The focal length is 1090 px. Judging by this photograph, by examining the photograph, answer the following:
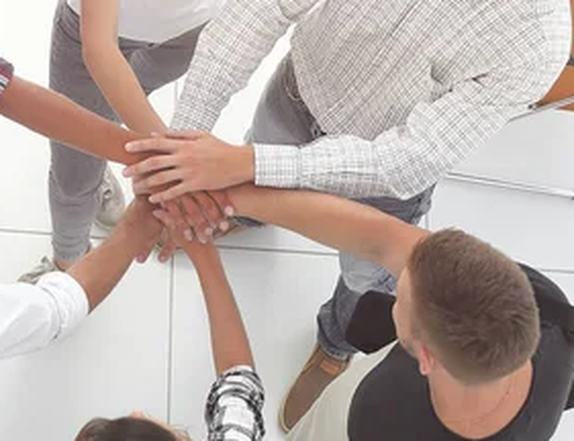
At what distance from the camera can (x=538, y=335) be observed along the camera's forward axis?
5.24ft

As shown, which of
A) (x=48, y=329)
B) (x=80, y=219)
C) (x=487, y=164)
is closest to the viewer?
(x=48, y=329)

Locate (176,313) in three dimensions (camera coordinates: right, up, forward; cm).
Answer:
(-29, -24, 285)

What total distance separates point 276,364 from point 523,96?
1.15m

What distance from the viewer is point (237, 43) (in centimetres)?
211

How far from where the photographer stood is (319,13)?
2150 millimetres

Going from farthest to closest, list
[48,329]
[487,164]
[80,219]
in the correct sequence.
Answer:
[487,164]
[80,219]
[48,329]

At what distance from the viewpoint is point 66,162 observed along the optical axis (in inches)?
96.3

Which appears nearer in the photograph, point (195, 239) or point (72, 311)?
point (72, 311)

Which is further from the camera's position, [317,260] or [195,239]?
[317,260]

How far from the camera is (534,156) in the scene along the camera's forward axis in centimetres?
329

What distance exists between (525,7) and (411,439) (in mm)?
795

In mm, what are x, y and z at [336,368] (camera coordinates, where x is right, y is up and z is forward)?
(121, -372, 2785)

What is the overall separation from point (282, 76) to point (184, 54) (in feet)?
0.78

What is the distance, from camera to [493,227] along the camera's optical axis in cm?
317

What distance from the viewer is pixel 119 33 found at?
91.8 inches

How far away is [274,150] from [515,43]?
480 mm

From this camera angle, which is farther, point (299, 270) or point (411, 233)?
point (299, 270)

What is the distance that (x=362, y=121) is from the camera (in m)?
2.20

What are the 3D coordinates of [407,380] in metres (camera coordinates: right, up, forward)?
(0.19, -0.25, 1.73)

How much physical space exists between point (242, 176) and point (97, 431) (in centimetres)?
75

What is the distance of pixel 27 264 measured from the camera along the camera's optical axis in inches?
111

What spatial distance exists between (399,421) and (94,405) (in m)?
1.22
